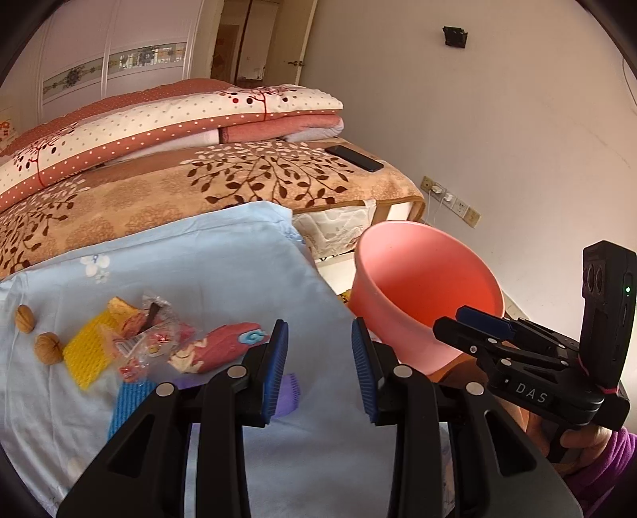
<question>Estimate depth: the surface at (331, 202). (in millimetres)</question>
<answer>It's 480 mm away.</answer>
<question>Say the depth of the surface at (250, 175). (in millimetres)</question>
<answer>Somewhere near 430 mm.</answer>
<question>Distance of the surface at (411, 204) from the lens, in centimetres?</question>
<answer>About 63 cm from the camera.</answer>
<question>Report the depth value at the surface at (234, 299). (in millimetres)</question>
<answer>Roughly 245 mm.</answer>
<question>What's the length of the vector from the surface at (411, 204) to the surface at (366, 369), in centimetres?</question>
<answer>roughly 63 cm</answer>
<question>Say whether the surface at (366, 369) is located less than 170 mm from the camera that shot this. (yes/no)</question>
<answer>Yes</answer>
